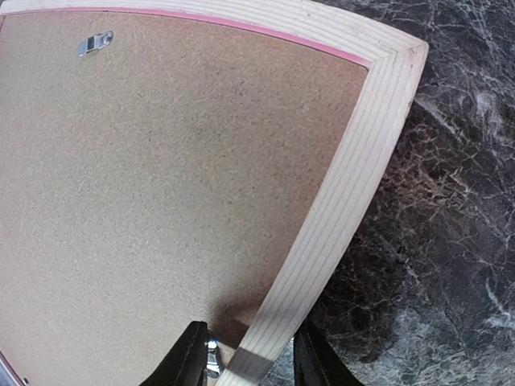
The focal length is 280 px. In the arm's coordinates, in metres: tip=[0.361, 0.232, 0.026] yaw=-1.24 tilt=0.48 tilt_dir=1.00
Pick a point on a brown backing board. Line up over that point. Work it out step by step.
Brown backing board: at (165, 158)
Where the gripper would land: (251, 333)
Offset right in the picture ≈ -0.036 m
Offset up in the picture ≈ 0.064 m
Picture right, in the arm's axes = (cos(yaw), sin(yaw)) = (cos(-1.24), sin(-1.24)) = (0.325, -0.946)
Picture up, in the arm's axes = (-sin(yaw), cos(yaw)) = (0.946, 0.325)
Move = offset right · picture right + offset up · picture up = -0.036 · (0.325, -0.946) + 0.064 · (0.946, 0.325) = (0.049, 0.055) m
Target = tip + move = (0.361, 0.232) + (0.049, 0.055) = (0.410, 0.287) m
Distance to move = √(0.049² + 0.055²) = 0.074 m
Lined up already (within 0.02 m)? 0.074 ≥ 0.02, so no
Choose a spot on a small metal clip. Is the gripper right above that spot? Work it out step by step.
Small metal clip: at (97, 42)
Where the gripper would land: (251, 333)
Offset right in the picture ≈ -0.082 m
Offset up in the picture ≈ 0.128 m
Picture right, in the arm's axes = (cos(yaw), sin(yaw)) = (cos(-1.24), sin(-1.24)) = (0.325, -0.946)
Picture up, in the arm's axes = (-sin(yaw), cos(yaw)) = (0.946, 0.325)
Move = offset right · picture right + offset up · picture up = -0.082 · (0.325, -0.946) + 0.128 · (0.946, 0.325) = (0.094, 0.119) m
Target = tip + move = (0.361, 0.232) + (0.094, 0.119) = (0.455, 0.351) m
Distance to move = √(0.094² + 0.119²) = 0.152 m
Lined up (within 0.02 m)? 0.152 ≥ 0.02, so no
